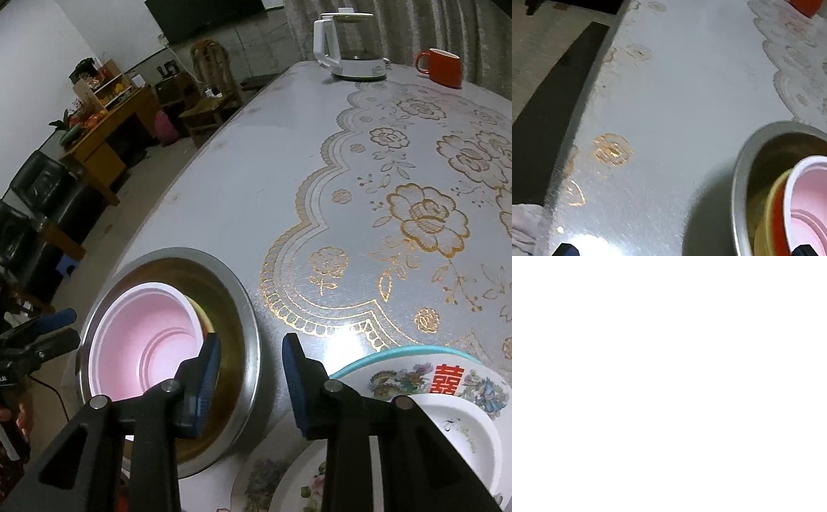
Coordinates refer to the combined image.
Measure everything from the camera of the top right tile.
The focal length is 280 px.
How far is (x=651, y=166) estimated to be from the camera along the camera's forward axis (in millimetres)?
191

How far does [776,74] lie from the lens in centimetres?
35.2

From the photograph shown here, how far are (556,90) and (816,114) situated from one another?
1.808ft

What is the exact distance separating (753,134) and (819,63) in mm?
409

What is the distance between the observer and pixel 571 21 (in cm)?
166.7

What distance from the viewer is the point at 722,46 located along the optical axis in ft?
1.12

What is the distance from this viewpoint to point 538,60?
1349mm

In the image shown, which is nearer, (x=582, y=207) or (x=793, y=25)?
(x=582, y=207)

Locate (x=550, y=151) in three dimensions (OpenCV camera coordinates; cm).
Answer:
(-23.8, 4.0, 51.7)

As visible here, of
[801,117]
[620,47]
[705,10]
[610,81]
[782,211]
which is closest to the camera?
[782,211]

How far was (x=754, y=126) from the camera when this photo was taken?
0.26 metres

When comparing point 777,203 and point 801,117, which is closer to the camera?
point 777,203

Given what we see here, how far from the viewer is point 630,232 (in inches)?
6.13

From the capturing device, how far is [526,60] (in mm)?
1326

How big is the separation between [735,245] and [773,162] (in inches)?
3.33

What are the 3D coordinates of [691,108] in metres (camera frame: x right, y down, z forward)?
(0.020, -0.017, 0.243)

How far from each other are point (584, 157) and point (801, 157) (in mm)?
160
